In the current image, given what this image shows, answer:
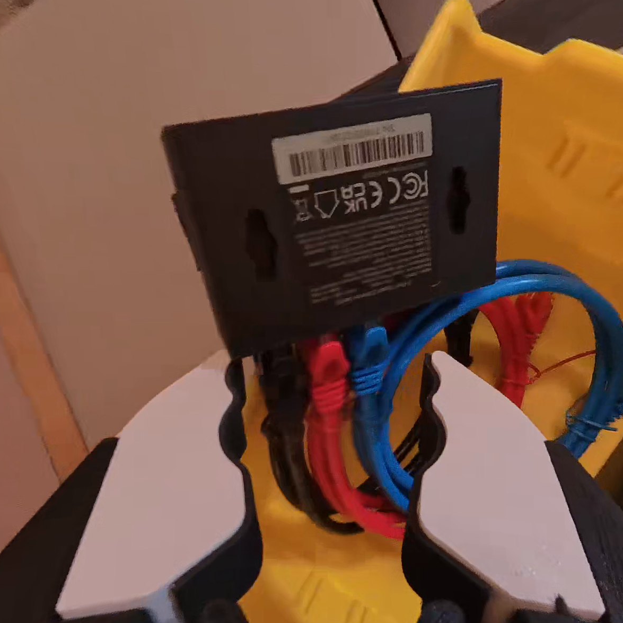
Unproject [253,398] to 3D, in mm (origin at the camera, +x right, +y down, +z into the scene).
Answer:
(-20, 32, 147)

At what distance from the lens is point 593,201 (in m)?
0.169

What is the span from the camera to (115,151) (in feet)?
0.949

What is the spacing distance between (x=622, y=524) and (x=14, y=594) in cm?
9.7

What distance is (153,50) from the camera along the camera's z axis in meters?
0.286

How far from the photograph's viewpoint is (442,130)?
0.113 m

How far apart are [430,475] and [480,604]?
2.4 cm

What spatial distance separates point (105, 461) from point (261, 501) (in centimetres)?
11.7

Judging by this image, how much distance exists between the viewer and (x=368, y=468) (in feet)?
0.502

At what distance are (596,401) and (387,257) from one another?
0.134 m

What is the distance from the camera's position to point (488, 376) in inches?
8.23

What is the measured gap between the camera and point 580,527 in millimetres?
65

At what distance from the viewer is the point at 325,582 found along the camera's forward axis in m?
0.180

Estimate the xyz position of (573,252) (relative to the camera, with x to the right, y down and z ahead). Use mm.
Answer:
(125, -26, 203)

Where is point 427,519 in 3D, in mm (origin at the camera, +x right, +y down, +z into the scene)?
(20, 36, 67)

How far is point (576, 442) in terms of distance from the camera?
184 mm

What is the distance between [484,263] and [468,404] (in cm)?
4.8
